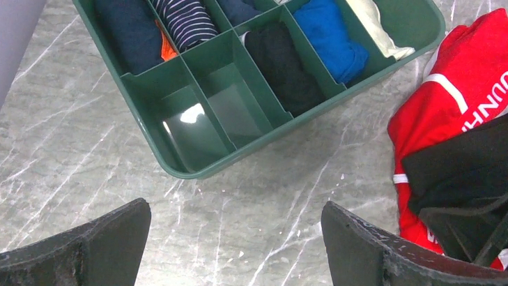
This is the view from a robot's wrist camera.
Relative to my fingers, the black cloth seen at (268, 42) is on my right.
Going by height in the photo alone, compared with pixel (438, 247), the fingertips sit higher.
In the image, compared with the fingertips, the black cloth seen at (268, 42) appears higher.
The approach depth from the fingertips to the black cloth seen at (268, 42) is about 21 cm.
